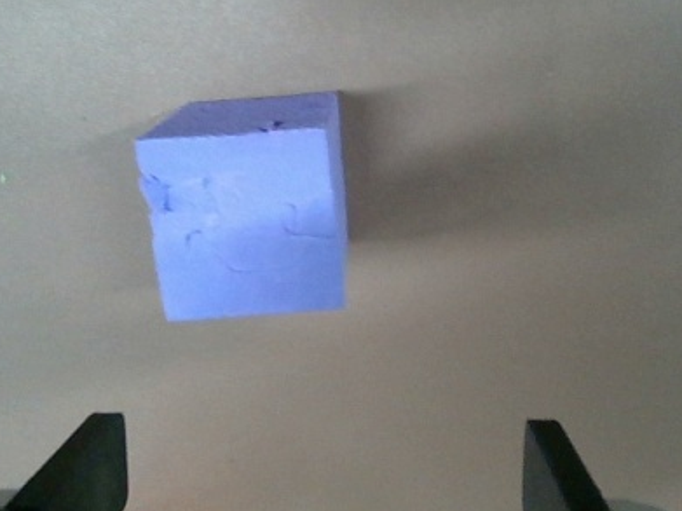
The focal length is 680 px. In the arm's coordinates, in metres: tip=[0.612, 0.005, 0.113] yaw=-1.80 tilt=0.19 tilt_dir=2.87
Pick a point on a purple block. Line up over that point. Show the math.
Purple block: pixel (252, 210)
Spot straight below the gripper: (345, 270)
Offset right in the picture ≈ -0.026 m
Offset up in the picture ≈ 0.044 m
Picture right, in the arm's axes = (cos(yaw), sin(yaw)) = (cos(-1.80), sin(-1.80)) = (-0.227, -0.974)
Picture up, in the arm's axes = (-sin(yaw), cos(yaw)) = (0.974, -0.227)
Move = offset right × picture right + offset up × picture up = -0.026 × (-0.227, -0.974) + 0.044 × (0.974, -0.227) = (0.049, 0.015) m
New position = tip + move = (0.612, 0.005) + (0.049, 0.015) = (0.661, 0.020) m
Length of the move = √(0.049² + 0.015²) = 0.051 m
Lined up already (within 0.02 m)? 0.051 ≥ 0.02, so no
